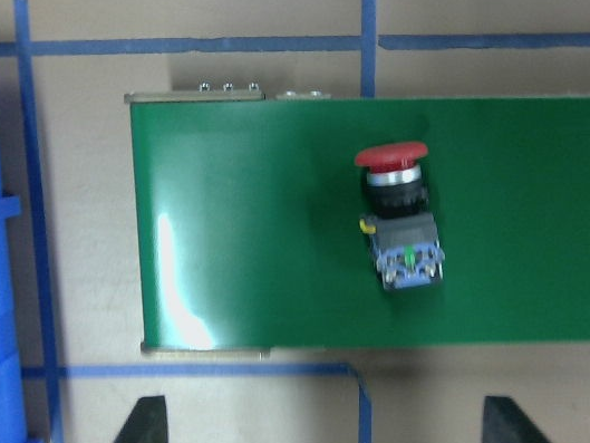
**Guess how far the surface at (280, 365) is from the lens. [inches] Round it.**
Roughly 16 in.

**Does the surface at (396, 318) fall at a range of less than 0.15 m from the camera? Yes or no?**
No.

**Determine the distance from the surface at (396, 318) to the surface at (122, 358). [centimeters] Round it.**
Roughly 21 cm.

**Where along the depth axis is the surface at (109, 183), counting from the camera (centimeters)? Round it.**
Roughly 37 cm.

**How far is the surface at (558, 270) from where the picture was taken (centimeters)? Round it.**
Roughly 31 cm.

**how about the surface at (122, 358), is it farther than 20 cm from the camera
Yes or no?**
Yes.

